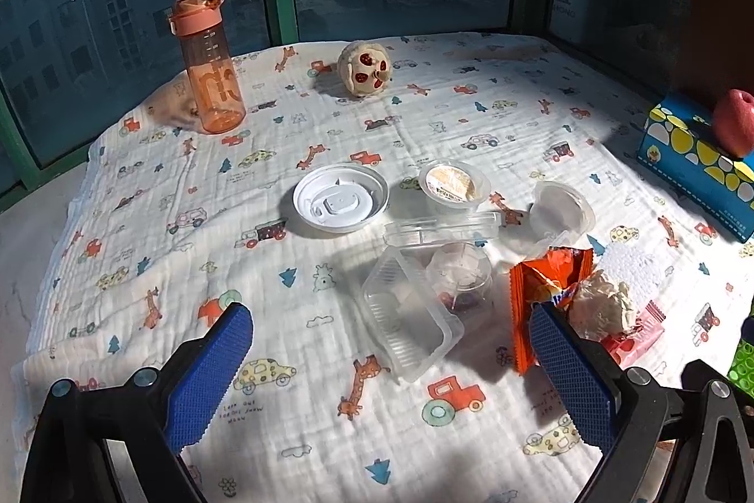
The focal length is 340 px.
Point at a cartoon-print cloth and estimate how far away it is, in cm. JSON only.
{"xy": [318, 453], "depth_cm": 18.4}
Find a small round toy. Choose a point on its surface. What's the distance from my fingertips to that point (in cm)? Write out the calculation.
Where the fingertips would meet: at (386, 298), depth ≈ 13.1 cm
Small round toy: at (365, 65), depth ≈ 47.8 cm
Forward = object depth - fingertip depth = 47.8 - 13.1 = 34.7 cm
Right of the fingertips ≈ -3.3 cm
Down from the fingertips ≈ -24.8 cm
Straight-line distance = √(forward² + right² + down²) = √(34.7² + (-3.3)² + (-24.8)²) = 42.8 cm
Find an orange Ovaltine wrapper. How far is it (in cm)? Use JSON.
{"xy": [554, 276], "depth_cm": 19.5}
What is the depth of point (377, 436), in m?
0.193
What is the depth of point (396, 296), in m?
0.274
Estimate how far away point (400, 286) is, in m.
0.280
